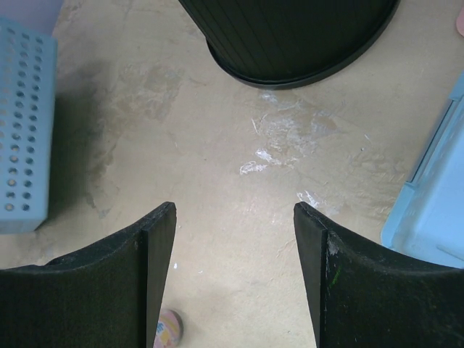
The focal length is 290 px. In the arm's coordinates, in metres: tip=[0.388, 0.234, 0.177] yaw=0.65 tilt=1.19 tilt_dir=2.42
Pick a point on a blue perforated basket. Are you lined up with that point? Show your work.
Blue perforated basket: at (27, 52)
Going straight down, the gripper lands at: (308, 228)
Error right in the picture ≈ -0.336 m
Error up in the picture ≈ 0.243 m
Picture right, in the arm's axes = (cos(yaw), sin(yaw)) = (cos(0.65), sin(0.65)) = (0.796, 0.605)
Picture up, in the arm's axes = (-sin(yaw), cos(yaw)) = (-0.605, 0.796)
Move = error right × picture right + error up × picture up = -0.336 × (0.796, 0.605) + 0.243 × (-0.605, 0.796) = (-0.414, -0.010) m
Goal = tip + move = (0.388, 0.234) + (-0.414, -0.010) = (-0.026, 0.224) m
Distance to move = √((-0.414)² + (-0.010)²) = 0.414 m
Lined up (within 0.02 m)? 0.414 ≥ 0.02, so no
